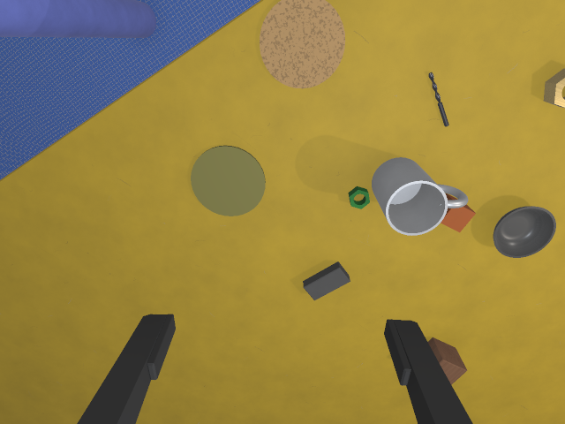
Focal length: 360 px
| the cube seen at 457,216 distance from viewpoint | 46.6 centimetres |
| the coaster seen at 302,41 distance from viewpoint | 40.8 centimetres |
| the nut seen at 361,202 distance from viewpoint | 48.9 centimetres |
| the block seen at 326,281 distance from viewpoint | 53.5 centimetres |
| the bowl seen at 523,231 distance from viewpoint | 50.4 centimetres |
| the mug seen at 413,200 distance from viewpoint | 48.2 centimetres |
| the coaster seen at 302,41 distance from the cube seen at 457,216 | 29.5 centimetres |
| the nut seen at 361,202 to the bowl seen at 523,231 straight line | 23.8 centimetres |
